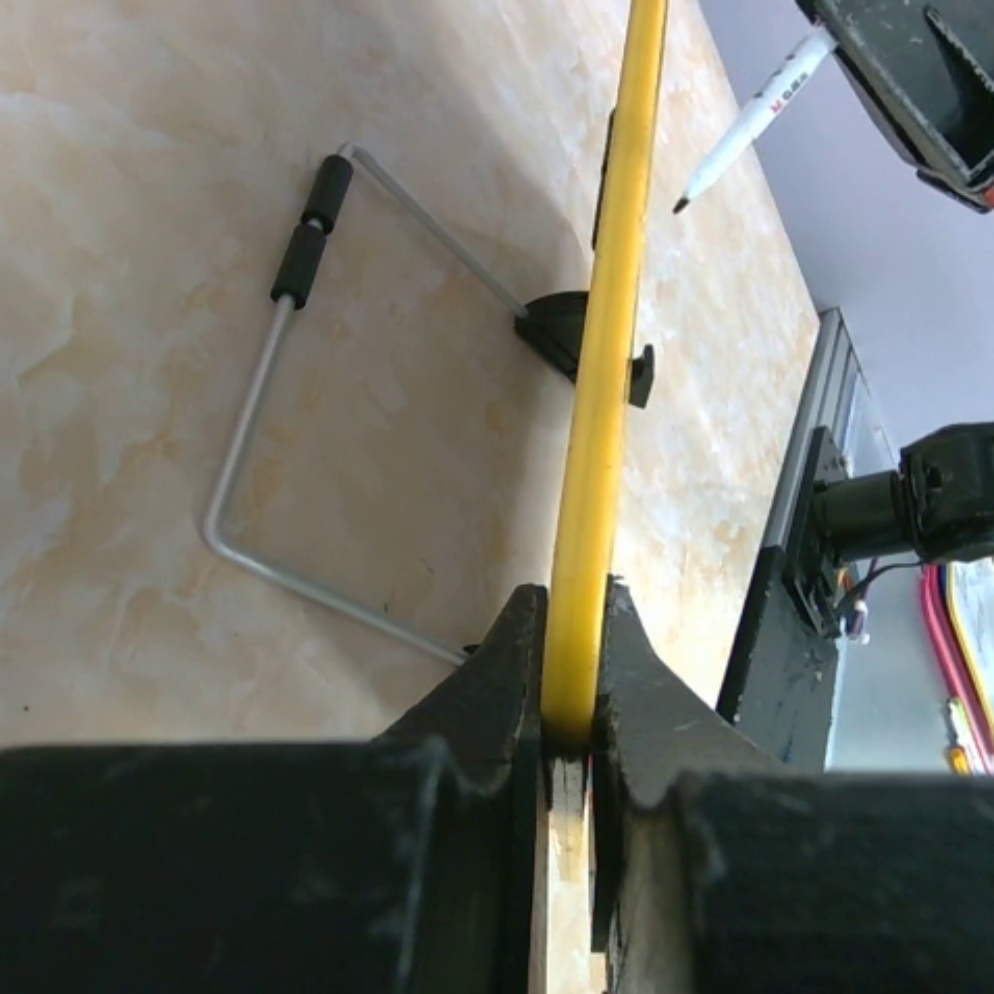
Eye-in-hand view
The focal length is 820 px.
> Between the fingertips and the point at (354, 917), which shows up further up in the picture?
the fingertips
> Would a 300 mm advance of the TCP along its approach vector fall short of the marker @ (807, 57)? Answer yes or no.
no
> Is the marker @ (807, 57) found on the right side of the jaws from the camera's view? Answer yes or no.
yes
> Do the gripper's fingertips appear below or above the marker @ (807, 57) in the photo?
below
